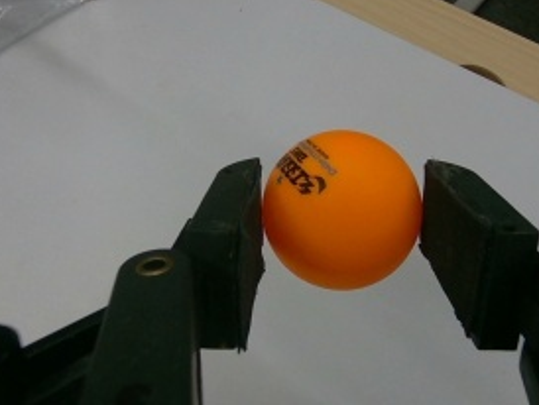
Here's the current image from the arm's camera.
Would a 2 inches slot accommodate the orange ping-pong ball at pixel column 341, row 209 widthwise? Write 1 for yes and 0 for no.
1
